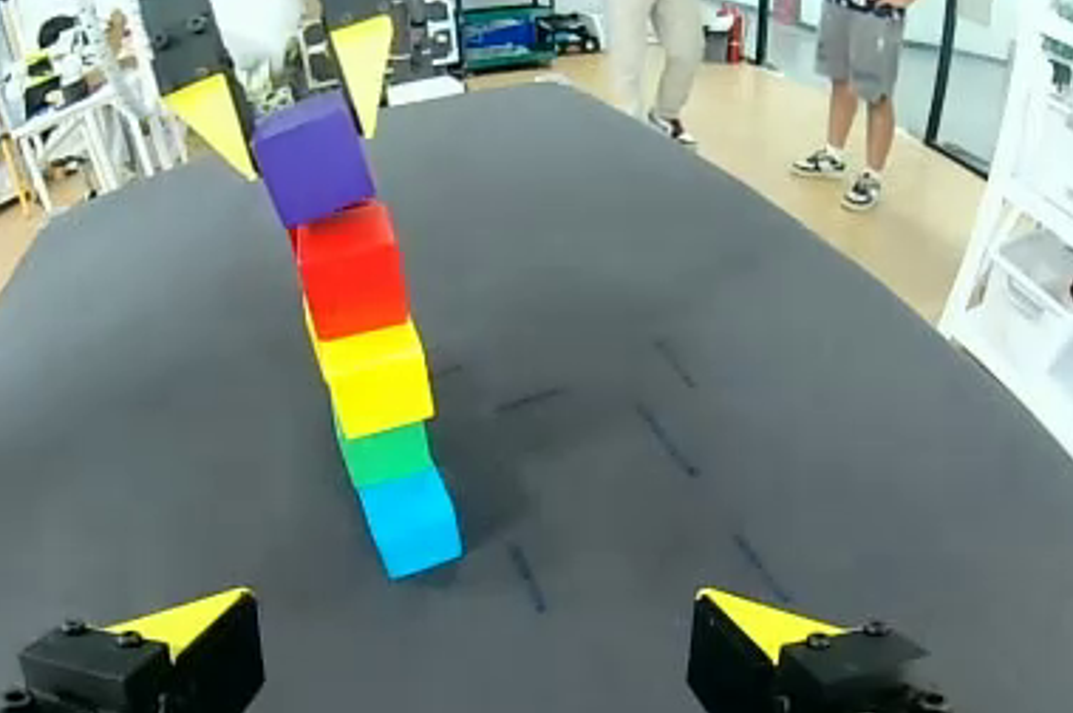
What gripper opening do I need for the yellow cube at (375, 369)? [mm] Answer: Around 30 mm across.
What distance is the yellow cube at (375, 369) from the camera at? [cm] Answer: Looks like 17.8 cm.
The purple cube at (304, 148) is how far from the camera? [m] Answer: That's 0.155 m.
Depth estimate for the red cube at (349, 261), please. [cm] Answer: 17.0 cm from the camera.
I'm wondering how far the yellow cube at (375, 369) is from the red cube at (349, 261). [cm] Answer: Straight line: 3.3 cm.
